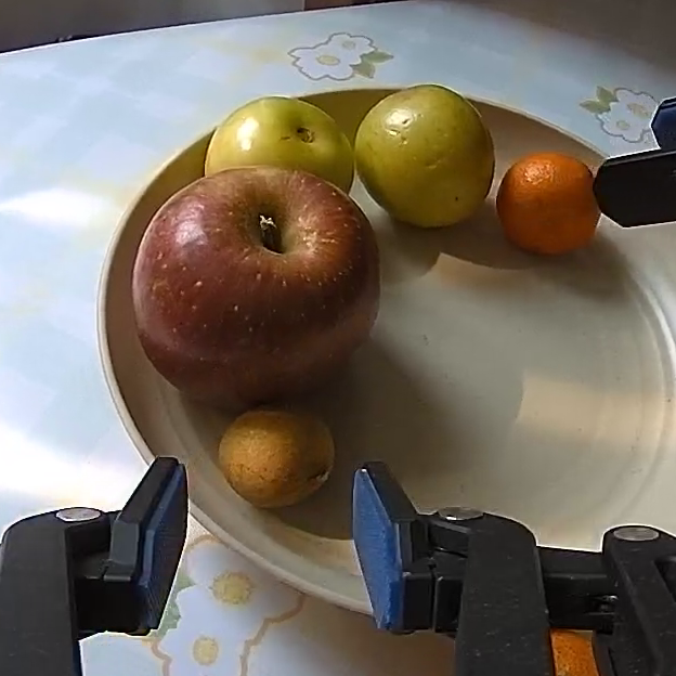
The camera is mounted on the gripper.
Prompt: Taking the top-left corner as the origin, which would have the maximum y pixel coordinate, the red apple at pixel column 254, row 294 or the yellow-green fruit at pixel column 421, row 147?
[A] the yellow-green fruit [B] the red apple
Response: [B] the red apple

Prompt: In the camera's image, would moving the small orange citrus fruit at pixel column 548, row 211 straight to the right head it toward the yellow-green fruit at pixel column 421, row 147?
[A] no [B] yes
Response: [A] no

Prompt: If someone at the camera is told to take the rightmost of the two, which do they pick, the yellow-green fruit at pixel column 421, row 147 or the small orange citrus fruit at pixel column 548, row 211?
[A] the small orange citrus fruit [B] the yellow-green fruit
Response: [A] the small orange citrus fruit

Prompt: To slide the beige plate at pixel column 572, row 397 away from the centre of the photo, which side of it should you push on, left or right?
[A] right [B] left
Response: [B] left

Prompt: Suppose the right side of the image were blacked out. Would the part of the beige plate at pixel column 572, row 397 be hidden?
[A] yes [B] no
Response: [A] yes

